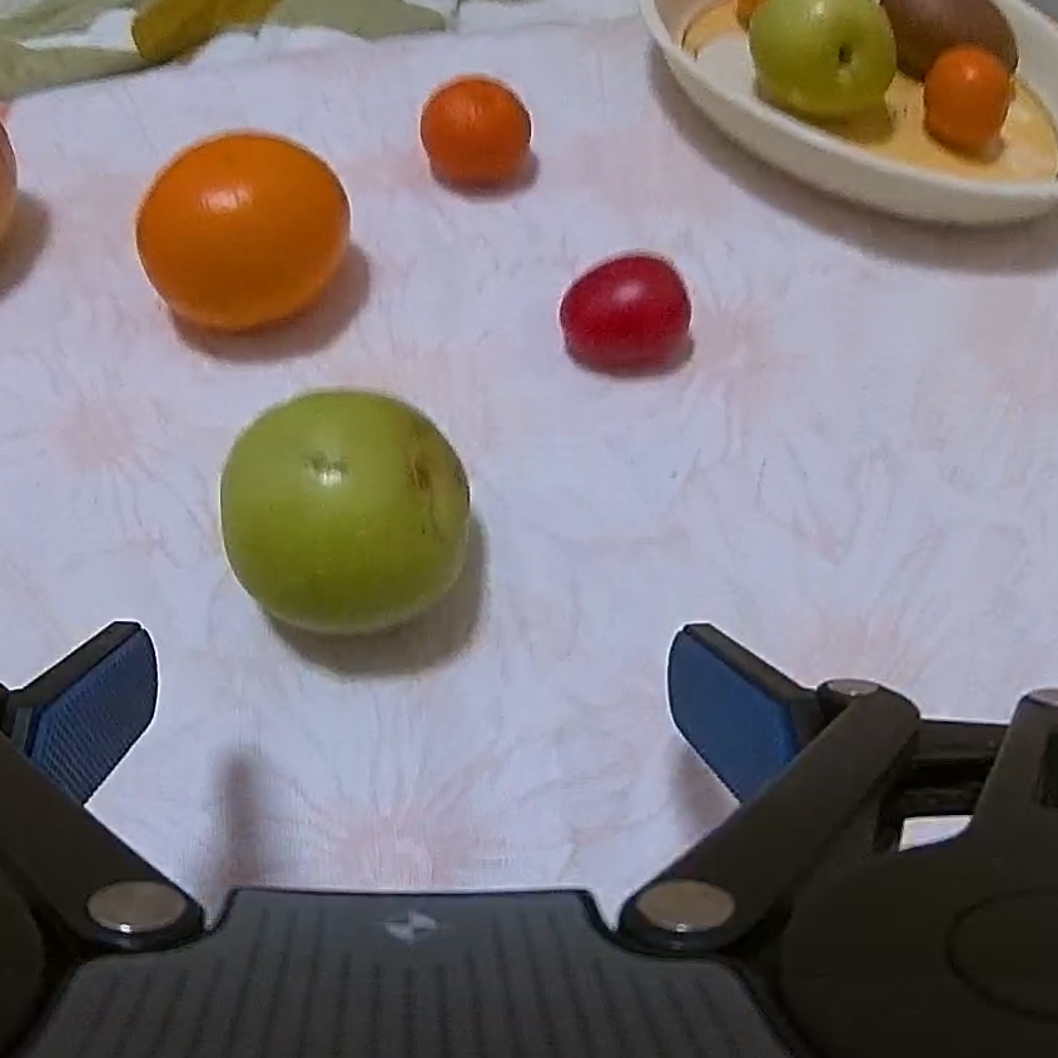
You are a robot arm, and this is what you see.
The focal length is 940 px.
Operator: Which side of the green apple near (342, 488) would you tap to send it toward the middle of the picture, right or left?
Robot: Left
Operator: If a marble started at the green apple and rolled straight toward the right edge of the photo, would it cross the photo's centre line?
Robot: Yes
